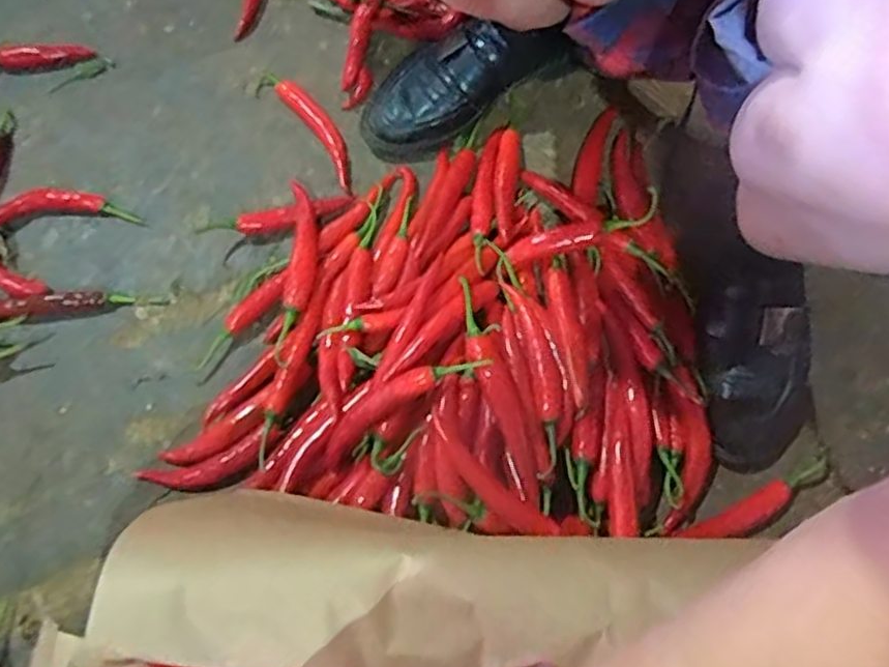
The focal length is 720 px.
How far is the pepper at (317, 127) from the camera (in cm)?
66.9
